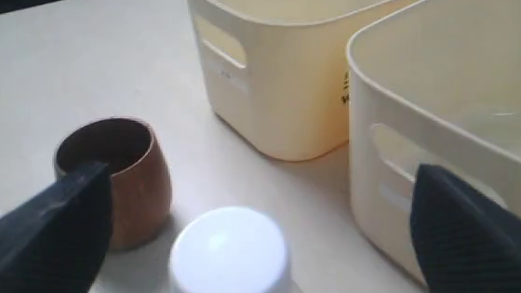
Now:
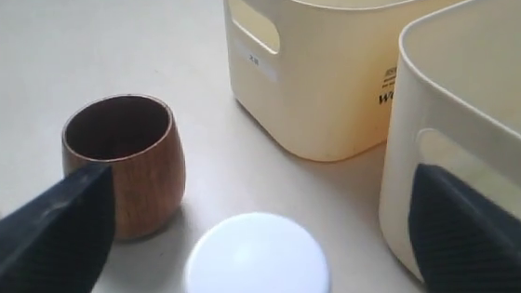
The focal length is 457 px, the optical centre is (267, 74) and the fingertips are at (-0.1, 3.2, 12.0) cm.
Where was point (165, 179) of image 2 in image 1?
[152, 191]
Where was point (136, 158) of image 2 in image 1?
[123, 174]
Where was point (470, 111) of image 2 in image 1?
[408, 107]
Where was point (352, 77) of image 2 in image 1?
[314, 83]
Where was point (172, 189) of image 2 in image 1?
[159, 199]
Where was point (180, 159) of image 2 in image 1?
[164, 172]
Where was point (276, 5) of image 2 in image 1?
[240, 25]
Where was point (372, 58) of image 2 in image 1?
[331, 64]
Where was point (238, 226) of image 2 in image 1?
[212, 220]
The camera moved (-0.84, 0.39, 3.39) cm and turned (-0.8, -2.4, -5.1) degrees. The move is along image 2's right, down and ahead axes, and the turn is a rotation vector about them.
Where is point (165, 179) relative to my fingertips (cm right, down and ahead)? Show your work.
Match in image 1: (152, 191)
Lens distortion: small
Corrected for the turn = (152, 191) rotated by (0.8, 2.4, 5.1) degrees = (163, 173)
Parallax in y = 173 - 179 = -6 px, too small to triangulate
Estimated depth ≈ 29.0 cm
Right of the camera = (x - centre x) × depth / focal length = (165 - 267) × 29.0 / 457 = -6.5 cm
Down from the camera = (y - centre y) × depth / focal length = (179 - 74) × 29.0 / 457 = 6.7 cm
From the fingertips = (right, down, depth) - fingertips = (-6.5, 6.7, 29.0) - (-0.1, 3.2, 12.0) = (-6.4, 3.5, 17.0) cm
Would closing now pinch that exact spot? no
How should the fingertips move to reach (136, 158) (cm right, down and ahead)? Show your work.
Match in image 1: (123, 174)
Lens distortion: small
Corrected for the turn = (123, 174) rotated by (0.8, 2.4, 5.1) degrees = (136, 154)
Parallax in y = 154 - 158 = -4 px, too small to triangulate
Estimated depth ≈ 26.5 cm
Right of the camera = (x - centre x) × depth / focal length = (136 - 267) × 26.5 / 457 = -7.6 cm
Down from the camera = (y - centre y) × depth / focal length = (158 - 74) × 26.5 / 457 = 4.9 cm
From the fingertips = (right, down, depth) - fingertips = (-7.6, 4.9, 26.5) - (-0.1, 3.2, 12.0) = (-7.5, 1.7, 14.5) cm
Would closing now pinch that exact spot? no
